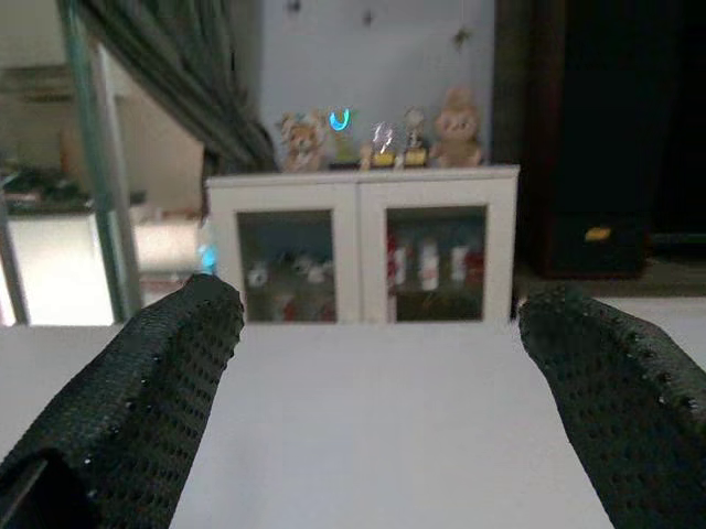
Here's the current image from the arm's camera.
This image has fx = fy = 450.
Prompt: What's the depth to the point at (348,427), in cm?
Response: The depth is 34.7 centimetres.

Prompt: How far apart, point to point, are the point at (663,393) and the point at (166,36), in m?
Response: Roughly 1.300 metres in a straight line.

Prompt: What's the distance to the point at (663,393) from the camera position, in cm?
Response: The camera is 6.2 centimetres from the point at (663,393).

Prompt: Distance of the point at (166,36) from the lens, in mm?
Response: It's 1111 millimetres away.

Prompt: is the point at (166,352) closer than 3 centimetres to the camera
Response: no

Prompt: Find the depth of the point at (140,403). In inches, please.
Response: It's about 2.4 inches away.

